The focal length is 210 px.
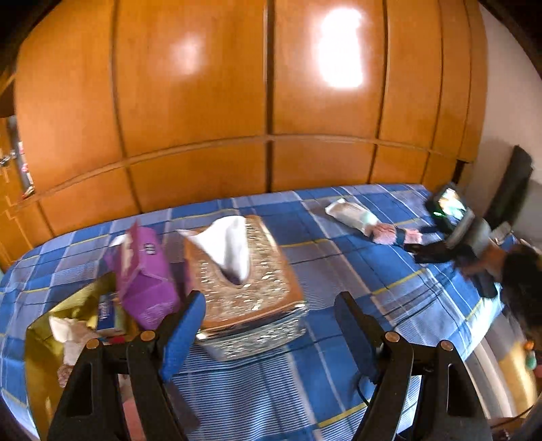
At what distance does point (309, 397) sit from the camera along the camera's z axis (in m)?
0.190

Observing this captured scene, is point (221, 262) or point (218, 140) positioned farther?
point (218, 140)

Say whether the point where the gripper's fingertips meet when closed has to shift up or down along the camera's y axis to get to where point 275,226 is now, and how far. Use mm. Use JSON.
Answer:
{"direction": "up", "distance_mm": 59}

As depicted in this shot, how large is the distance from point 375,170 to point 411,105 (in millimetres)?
320

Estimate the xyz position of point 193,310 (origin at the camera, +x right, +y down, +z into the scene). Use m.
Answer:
(-0.038, 0.037, 0.095)

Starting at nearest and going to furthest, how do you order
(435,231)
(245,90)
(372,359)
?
(372,359)
(435,231)
(245,90)

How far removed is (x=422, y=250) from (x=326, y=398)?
278mm

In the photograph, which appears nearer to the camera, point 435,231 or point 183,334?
point 183,334

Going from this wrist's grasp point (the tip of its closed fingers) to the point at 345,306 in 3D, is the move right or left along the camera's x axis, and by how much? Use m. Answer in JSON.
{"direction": "right", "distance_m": 0.039}

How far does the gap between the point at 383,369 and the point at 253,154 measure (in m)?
0.544

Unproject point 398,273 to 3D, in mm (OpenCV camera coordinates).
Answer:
(255, 73, 354)

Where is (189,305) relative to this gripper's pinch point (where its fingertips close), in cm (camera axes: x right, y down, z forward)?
(-4.0, -0.1, -3.5)

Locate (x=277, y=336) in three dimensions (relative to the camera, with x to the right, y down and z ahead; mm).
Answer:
(8, 107, 208)

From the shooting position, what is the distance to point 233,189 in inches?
22.36

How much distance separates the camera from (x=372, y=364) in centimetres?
6.2

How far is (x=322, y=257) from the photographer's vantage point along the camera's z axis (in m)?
0.391

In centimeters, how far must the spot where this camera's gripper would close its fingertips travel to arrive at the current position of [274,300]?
6.7

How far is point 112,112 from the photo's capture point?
322 mm

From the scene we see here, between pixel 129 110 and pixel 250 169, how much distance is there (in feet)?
1.201

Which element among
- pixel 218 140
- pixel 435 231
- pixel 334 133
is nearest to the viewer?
pixel 435 231

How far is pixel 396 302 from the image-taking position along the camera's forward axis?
0.301 meters

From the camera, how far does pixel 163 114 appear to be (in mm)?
381

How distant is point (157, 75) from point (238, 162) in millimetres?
321

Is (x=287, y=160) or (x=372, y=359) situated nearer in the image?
(x=372, y=359)

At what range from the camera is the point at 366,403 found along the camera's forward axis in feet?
0.576

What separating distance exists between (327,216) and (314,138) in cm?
23.6

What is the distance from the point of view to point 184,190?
1.706ft
